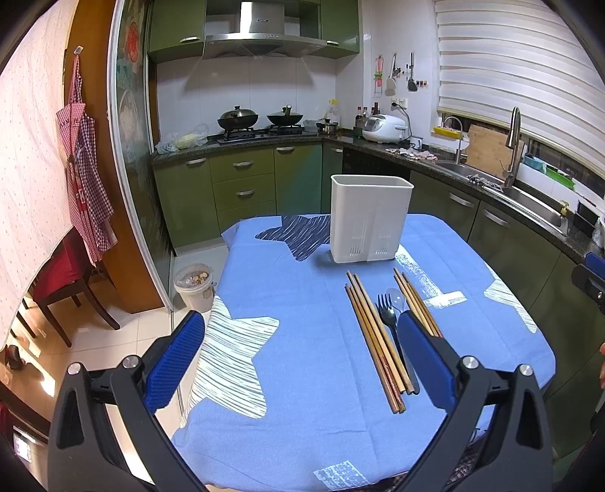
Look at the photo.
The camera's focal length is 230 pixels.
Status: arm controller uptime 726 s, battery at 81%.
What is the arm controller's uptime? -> 726 s
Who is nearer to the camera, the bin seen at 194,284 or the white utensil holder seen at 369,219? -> Comparing how far the bin seen at 194,284 and the white utensil holder seen at 369,219 are from the camera, the nearer is the white utensil holder.
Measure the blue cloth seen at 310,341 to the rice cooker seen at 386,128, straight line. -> The blue cloth seen at 310,341 and the rice cooker seen at 386,128 sit about 1.53 m from each other.
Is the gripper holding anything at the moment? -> No, it's empty
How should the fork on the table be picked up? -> Grip it by the handle and keep clear of the tines.
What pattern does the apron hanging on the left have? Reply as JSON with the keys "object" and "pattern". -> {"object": "apron", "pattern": "checked"}
